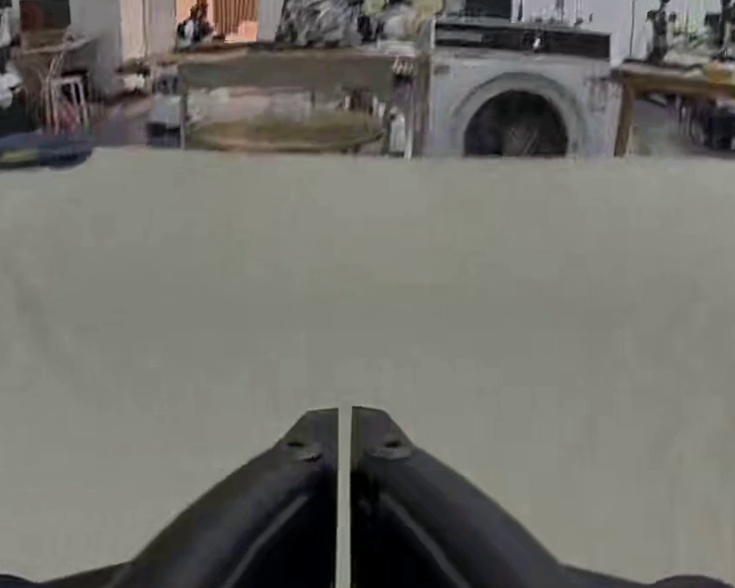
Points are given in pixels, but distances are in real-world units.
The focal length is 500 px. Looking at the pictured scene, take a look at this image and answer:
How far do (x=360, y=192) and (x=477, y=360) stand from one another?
0.428 m

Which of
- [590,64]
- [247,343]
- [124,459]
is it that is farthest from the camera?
[590,64]

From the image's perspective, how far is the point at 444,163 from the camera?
943 mm

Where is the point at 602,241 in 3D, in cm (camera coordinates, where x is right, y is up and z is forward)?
(32.0, 6.0, 63.4)

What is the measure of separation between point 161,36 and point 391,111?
17.639 feet

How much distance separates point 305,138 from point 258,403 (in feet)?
4.647

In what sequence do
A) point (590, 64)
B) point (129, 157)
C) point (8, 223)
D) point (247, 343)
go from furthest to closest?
point (590, 64)
point (129, 157)
point (8, 223)
point (247, 343)

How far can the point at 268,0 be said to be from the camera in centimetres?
533.2

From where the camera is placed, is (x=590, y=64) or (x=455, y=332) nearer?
(x=455, y=332)

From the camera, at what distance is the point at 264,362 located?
41.3 cm

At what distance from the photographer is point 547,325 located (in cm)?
47.4

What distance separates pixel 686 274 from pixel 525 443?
36.8cm

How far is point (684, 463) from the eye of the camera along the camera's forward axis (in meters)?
0.316

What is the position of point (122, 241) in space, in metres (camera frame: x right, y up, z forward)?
(-0.308, 0.057, 0.577)

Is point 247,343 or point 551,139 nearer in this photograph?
point 247,343

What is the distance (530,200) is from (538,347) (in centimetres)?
38.9

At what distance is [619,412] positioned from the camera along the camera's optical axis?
1.207ft

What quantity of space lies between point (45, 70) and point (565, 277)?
4.516m

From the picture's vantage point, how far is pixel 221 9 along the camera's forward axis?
17.789 feet

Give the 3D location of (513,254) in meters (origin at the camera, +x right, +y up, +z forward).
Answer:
(0.180, 0.045, 0.603)

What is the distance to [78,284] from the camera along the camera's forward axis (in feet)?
1.564

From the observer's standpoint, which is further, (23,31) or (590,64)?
(23,31)

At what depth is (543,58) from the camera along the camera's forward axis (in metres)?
1.308
